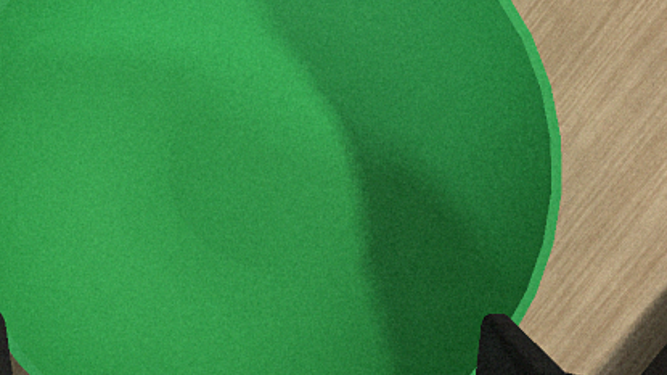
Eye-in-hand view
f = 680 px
Measured point to point, pixel (x=285, y=253) and the bowl at (x=254, y=155) are 3.7 cm apart.
The bowl at (x=254, y=155) appears at a camera distance of 24.0 cm.
The camera sees pixel (x=108, y=113) at a depth of 23.0 cm.
